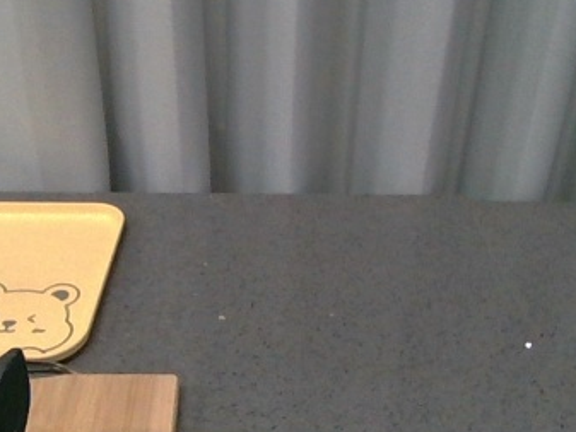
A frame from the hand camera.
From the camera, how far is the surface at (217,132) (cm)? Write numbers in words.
Seventy-five centimetres.
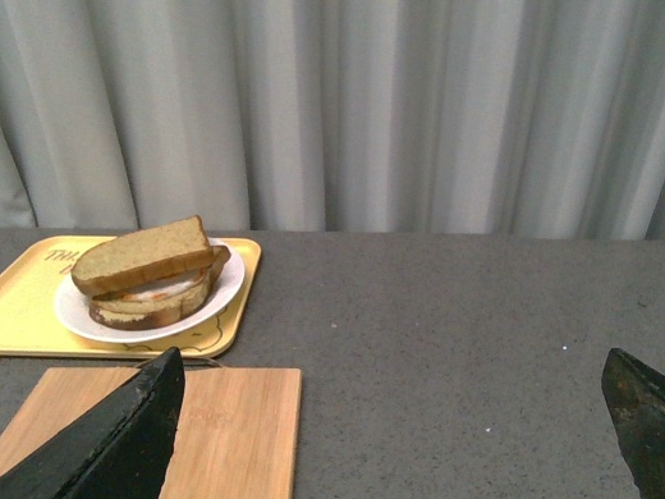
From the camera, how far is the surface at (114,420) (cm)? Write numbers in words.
Eight centimetres.
